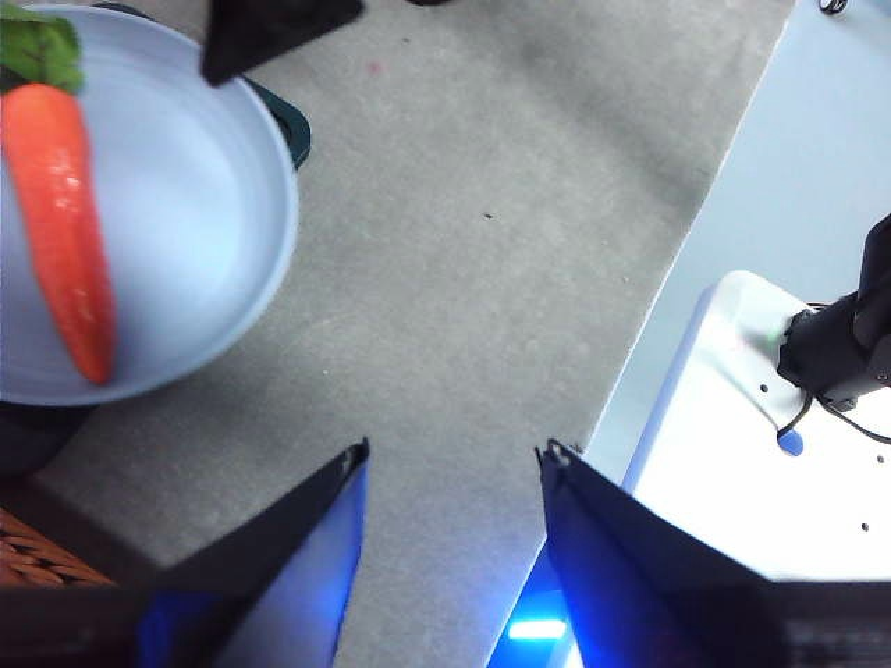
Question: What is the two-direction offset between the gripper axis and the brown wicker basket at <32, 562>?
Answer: Left by 16 centimeters; down by 9 centimeters

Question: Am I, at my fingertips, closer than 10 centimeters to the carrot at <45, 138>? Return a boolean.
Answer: False

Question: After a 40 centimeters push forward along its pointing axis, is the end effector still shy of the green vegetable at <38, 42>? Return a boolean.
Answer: False

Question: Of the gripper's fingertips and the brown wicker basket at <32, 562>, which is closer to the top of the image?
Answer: The gripper's fingertips

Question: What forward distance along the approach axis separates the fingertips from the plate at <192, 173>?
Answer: 26 centimeters

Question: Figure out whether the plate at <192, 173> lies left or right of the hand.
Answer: Left

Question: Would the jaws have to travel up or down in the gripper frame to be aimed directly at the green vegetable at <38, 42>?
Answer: Up

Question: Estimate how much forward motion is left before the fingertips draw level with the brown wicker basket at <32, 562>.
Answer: 8 centimeters

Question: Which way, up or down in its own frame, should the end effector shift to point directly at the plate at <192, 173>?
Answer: Up

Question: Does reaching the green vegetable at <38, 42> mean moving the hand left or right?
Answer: Left

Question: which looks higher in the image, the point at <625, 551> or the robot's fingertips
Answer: The robot's fingertips

